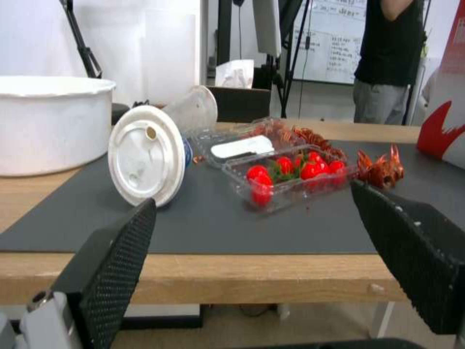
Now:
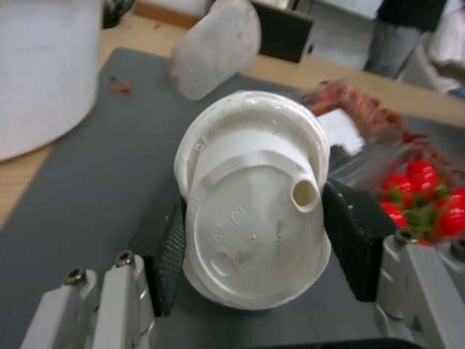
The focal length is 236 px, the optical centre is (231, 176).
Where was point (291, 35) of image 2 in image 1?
[254, 105]
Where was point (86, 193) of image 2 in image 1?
[95, 179]
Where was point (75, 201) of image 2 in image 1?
[89, 182]
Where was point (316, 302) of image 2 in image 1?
[200, 208]
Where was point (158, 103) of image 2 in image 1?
hidden
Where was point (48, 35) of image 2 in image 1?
[82, 108]
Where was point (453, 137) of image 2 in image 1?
[380, 149]
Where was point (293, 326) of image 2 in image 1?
[182, 213]
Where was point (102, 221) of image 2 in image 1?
[100, 187]
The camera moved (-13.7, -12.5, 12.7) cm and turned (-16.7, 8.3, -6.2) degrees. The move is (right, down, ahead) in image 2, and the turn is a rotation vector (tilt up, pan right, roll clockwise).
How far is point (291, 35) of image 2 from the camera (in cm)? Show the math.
In image 1: (254, 105)
Lens distortion: small, but non-square pixels can throw off triangulation
Depth by eye ≈ 52.5 cm
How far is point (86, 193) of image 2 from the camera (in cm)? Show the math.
In image 1: (95, 179)
Lens distortion: small
With the camera's turn undone = (95, 179) rotated by (16.7, -8.3, 6.2) degrees = (40, 85)
Parallax in y = 85 − 193 = -108 px
Pixels from centre = 85 − 176 = -91 px
Depth = (focal length × move down − pixels from centre × move ahead) / parallax = (236 × (-12.5) − (-91) × 12.7) / (-108) = (-2950 − (-1155.7)) / (-108) = -1794.3 / (-108) = 16.6 cm
